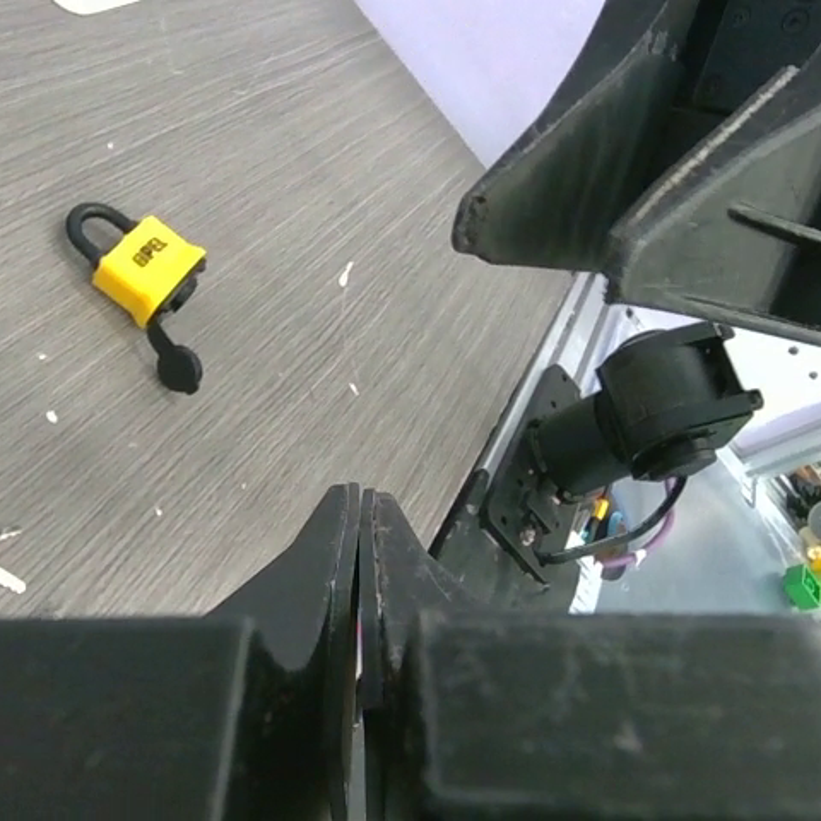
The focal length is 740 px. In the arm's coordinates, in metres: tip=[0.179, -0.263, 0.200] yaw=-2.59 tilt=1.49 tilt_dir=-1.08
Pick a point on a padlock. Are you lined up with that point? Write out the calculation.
Padlock: pixel (149, 265)
Where the gripper would land if lowered vertically: (42, 689)
Offset right in the image: about -0.004 m
Offset up in the image: about 0.192 m
Image right, in the arm's axes = (cos(yaw), sin(yaw)) = (cos(-2.59), sin(-2.59)) = (-0.852, -0.524)
Image up, in the arm's axes = (-sin(yaw), cos(yaw)) = (0.524, -0.852)
Move = offset right * image right + offset up * image up = -0.004 * (-0.852, -0.524) + 0.192 * (0.524, -0.852) = (0.104, -0.161) m
New position = tip + move = (0.179, -0.263) + (0.104, -0.161) = (0.283, -0.424) m
Length of the move = sqrt(0.104^2 + (-0.161)^2) = 0.192 m
Lined up (within 0.02 m)? 0.192 >= 0.02, so no
